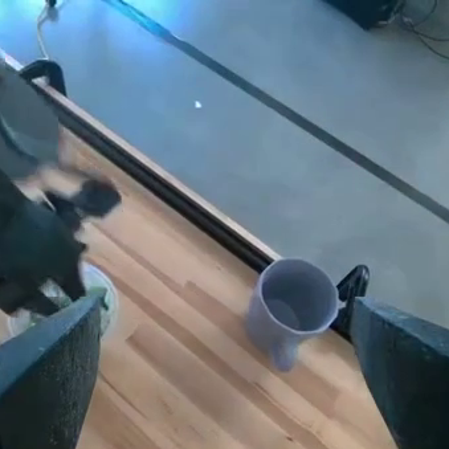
<question>from the fingertips, is the purple cup under 62 centimeters away</question>
<answer>yep</answer>
